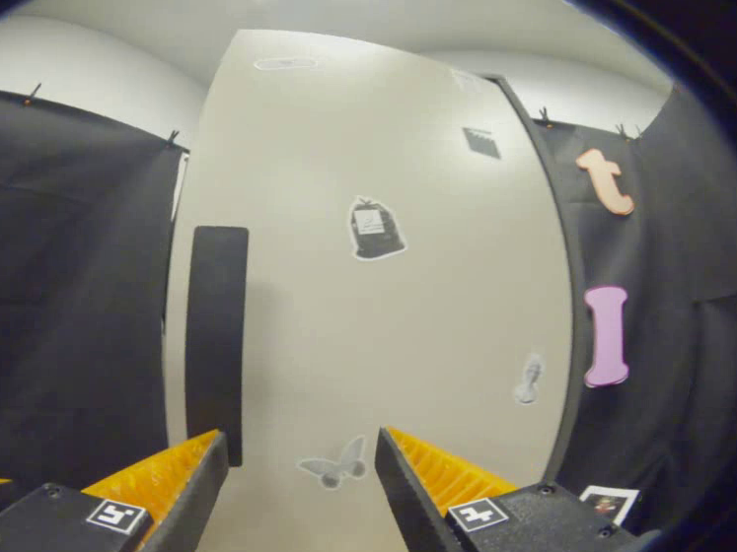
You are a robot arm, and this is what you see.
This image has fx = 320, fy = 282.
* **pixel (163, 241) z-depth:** 96.8 centimetres
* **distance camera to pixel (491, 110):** 36.0 centimetres
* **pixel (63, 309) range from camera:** 62.9 centimetres
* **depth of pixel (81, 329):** 64.1 centimetres
